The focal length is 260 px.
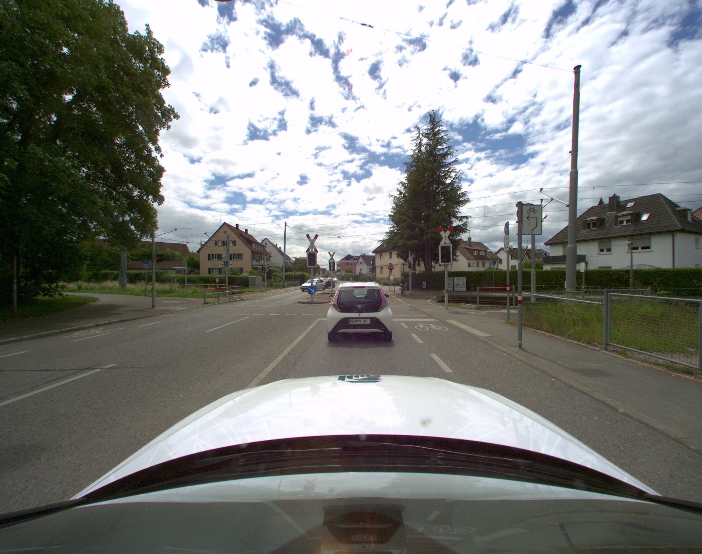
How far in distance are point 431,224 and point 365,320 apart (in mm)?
21870

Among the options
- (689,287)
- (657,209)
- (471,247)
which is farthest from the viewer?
(471,247)

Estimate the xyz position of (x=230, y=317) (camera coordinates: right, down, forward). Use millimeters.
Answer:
(-5262, 1721, 10987)

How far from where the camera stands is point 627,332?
6.09 m

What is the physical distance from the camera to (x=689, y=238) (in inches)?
1053

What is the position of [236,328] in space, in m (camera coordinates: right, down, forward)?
(-3.77, 1.65, 8.26)

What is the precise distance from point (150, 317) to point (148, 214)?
6572mm

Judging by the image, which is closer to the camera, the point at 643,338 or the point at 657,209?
the point at 643,338

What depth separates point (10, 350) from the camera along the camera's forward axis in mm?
6205

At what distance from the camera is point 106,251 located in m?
58.6

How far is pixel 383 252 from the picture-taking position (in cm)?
5505

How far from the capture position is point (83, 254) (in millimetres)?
15741

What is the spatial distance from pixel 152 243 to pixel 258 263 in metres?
42.0

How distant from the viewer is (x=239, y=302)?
1817 centimetres

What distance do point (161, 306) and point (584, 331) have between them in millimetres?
18311

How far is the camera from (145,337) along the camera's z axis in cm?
737

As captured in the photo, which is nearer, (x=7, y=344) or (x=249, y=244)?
(x=7, y=344)

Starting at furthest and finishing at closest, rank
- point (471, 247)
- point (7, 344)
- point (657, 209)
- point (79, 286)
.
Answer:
point (471, 247)
point (657, 209)
point (79, 286)
point (7, 344)

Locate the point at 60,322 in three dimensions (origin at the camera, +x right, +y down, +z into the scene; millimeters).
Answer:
(-10426, 1651, 9259)

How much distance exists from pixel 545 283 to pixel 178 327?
87.3 feet

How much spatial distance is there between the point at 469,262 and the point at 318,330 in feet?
182

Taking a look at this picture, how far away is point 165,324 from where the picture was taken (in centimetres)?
940
